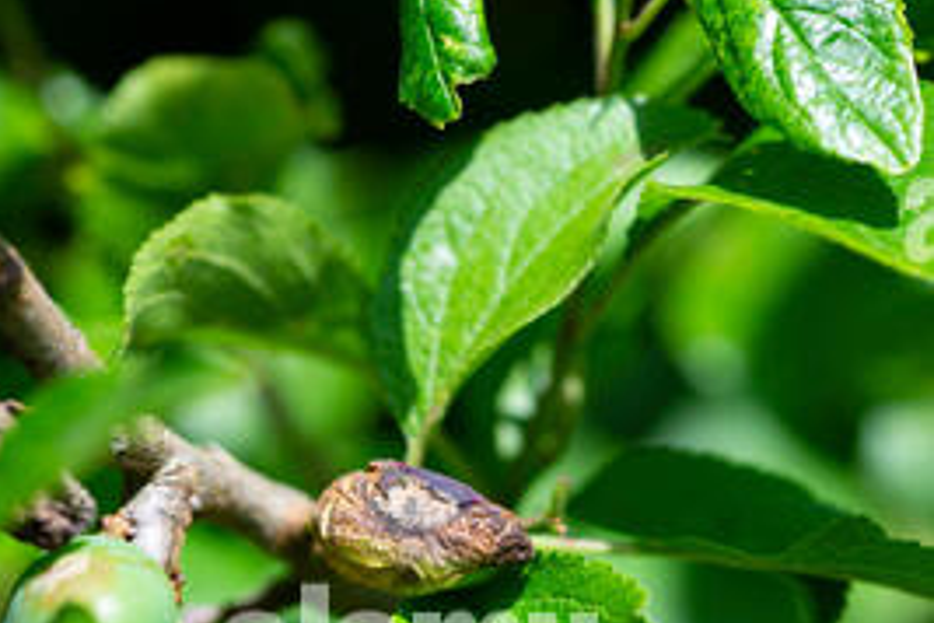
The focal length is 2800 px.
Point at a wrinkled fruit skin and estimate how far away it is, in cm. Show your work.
Location: (414, 530)
Edge pixels: (320, 519), (529, 544)
Size in the image = √((529 − 320)² + (544 − 519)²) = 210 px
Real size ≈ 2.3 cm
Depth = focal length × real size ÷ size in the image = 2800 × 2.3 ÷ 210 = 30.7 cm
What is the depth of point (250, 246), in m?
0.351
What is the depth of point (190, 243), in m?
0.341
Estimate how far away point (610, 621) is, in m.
0.305
